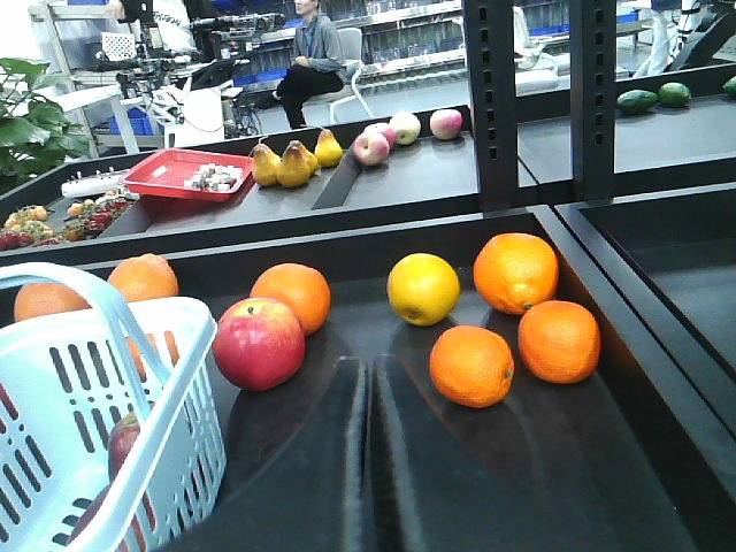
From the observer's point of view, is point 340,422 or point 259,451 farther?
point 259,451

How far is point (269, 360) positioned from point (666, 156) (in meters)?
0.851

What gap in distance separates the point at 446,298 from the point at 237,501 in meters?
0.580

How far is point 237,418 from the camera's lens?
56.9 cm

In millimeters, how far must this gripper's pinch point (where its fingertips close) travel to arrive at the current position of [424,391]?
451

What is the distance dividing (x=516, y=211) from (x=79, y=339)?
0.546 meters

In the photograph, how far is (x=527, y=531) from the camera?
61mm

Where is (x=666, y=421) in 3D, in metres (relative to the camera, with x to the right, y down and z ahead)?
(0.214, 0.114, 0.406)

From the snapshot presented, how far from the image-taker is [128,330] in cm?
33.4

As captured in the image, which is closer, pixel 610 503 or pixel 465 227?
pixel 610 503

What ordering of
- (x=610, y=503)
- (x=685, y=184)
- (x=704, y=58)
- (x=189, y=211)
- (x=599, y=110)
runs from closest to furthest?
1. (x=610, y=503)
2. (x=599, y=110)
3. (x=685, y=184)
4. (x=189, y=211)
5. (x=704, y=58)

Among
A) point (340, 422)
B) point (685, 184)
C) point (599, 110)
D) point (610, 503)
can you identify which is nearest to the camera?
point (340, 422)

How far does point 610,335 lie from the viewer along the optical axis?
0.500 meters

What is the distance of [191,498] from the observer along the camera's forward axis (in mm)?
409

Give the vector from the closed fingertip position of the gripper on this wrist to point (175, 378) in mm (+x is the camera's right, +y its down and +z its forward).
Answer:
(-120, 47, 249)

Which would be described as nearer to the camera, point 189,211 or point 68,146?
point 189,211

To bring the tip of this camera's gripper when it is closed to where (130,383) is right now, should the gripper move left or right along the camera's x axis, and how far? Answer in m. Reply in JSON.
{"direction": "left", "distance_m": 0.141}

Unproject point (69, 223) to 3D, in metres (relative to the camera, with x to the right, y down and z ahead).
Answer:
(-0.593, -0.074, 1.169)

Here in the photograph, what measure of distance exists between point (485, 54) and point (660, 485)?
518mm

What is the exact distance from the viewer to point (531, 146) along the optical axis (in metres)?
1.236

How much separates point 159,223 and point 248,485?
119.3cm

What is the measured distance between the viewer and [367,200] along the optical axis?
3.635 feet

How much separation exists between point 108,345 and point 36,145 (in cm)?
190.7

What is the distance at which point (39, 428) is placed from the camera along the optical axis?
492 mm

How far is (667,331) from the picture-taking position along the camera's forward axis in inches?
18.92

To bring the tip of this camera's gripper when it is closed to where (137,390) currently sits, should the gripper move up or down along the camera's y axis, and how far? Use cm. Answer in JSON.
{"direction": "down", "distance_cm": 5.0}

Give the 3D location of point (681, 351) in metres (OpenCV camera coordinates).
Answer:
(0.252, 0.072, 0.455)
